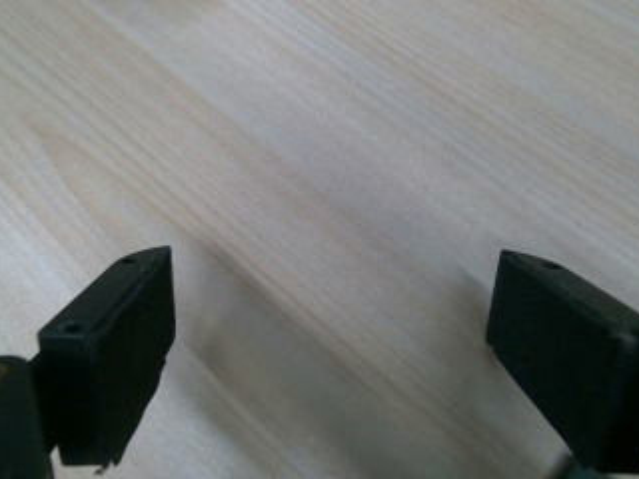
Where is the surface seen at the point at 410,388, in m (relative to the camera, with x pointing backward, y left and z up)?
(-0.114, -0.023, -0.038)

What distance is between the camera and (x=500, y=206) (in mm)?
121

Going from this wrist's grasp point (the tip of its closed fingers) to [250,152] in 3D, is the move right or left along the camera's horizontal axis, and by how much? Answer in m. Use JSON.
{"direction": "left", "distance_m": 0.020}

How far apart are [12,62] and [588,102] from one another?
6.76 inches

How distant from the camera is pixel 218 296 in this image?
0.118 meters

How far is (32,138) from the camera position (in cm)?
12.4

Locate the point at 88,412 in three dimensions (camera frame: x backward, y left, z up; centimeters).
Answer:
(-6.2, 3.4, -2.6)

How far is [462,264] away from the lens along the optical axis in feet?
0.389

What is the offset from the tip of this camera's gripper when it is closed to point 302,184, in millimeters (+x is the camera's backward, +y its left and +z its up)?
(-9, 6, 22)

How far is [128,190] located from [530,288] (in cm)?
10.3

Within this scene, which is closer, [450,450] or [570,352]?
[570,352]

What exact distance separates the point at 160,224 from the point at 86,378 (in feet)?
0.210

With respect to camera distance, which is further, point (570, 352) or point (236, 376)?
point (236, 376)

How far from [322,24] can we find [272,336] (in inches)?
3.58

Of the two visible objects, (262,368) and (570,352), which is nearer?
(570,352)

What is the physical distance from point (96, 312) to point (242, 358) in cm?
5.6

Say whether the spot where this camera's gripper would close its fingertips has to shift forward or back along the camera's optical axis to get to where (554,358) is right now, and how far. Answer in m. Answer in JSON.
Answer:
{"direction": "back", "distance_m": 0.035}

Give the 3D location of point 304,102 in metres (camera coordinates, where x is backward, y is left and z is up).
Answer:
(-0.123, 0.004, 0.039)

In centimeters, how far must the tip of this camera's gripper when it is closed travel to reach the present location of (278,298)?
1.6

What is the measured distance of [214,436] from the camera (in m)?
0.113

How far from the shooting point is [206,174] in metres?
0.122

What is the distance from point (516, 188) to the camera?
0.121 meters

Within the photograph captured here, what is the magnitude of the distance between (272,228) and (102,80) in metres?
0.069

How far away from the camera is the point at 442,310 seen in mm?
117

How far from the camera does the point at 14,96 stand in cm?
12.8
